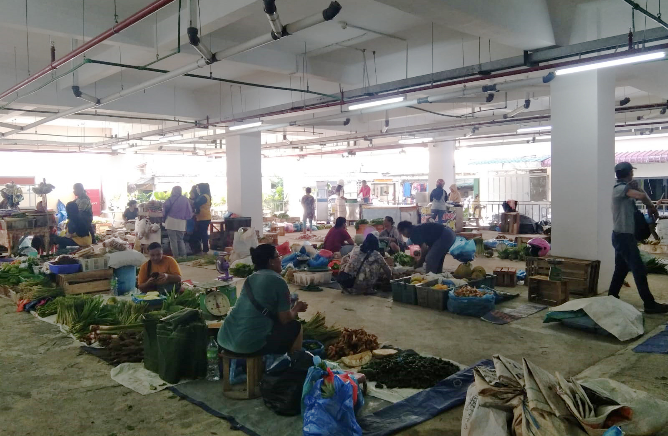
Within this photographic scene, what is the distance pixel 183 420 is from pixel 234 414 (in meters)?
0.40

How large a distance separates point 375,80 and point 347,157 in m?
23.2

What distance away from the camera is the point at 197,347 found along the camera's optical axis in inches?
189

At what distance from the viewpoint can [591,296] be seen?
7.98 meters

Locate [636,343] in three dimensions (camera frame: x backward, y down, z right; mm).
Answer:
(-5688, 1452, 3499)

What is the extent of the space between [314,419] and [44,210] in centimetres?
1215

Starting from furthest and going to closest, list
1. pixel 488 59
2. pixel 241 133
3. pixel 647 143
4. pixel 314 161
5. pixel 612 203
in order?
pixel 314 161 > pixel 647 143 > pixel 241 133 > pixel 488 59 > pixel 612 203

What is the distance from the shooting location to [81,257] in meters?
8.48

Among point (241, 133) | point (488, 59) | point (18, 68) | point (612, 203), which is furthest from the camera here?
point (241, 133)

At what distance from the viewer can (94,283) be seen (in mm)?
8383

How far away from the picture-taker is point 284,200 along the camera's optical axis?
30156 millimetres

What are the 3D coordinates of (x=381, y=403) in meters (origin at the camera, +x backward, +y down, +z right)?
(-4.27, 1.61, 0.41)

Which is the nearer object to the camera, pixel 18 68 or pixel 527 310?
pixel 527 310

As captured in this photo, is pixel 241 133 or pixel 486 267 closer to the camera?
pixel 486 267

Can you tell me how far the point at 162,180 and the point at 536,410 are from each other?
29.6 m

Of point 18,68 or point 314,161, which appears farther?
point 314,161

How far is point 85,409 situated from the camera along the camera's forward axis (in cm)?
424

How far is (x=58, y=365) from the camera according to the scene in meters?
5.36

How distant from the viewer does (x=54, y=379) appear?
497 centimetres

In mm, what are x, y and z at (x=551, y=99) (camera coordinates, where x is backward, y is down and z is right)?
(-8617, -2083, 3803)

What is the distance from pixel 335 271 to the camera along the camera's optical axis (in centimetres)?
1004

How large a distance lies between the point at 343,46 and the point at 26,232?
340 inches

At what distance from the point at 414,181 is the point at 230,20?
1017 inches
